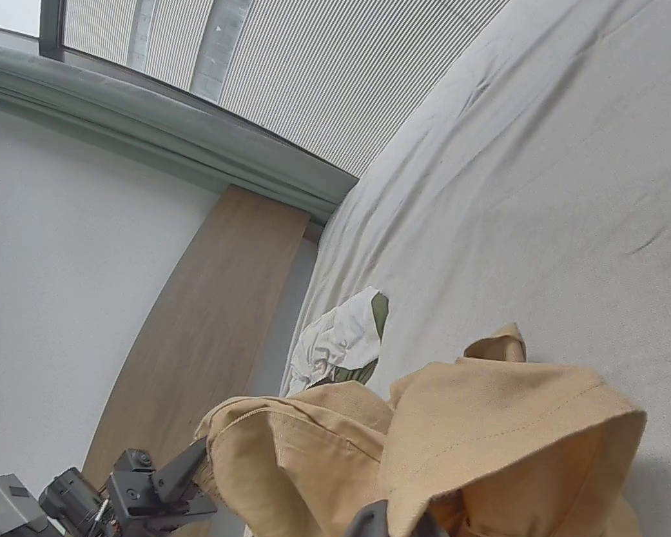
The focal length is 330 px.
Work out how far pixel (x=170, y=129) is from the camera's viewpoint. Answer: Pixel (x=170, y=129) sits about 128.4cm away.
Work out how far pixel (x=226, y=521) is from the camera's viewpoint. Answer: Pixel (x=226, y=521) sits about 77.5cm away.
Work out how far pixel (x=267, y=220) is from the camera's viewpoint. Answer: Pixel (x=267, y=220) sits about 145.8cm away.
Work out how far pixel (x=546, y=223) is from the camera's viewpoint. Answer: Pixel (x=546, y=223) sits about 28.0cm away.
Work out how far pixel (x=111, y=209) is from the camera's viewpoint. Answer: Pixel (x=111, y=209) sits about 127.0cm away.
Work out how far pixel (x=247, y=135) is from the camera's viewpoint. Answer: Pixel (x=247, y=135) sits about 131.5cm away.
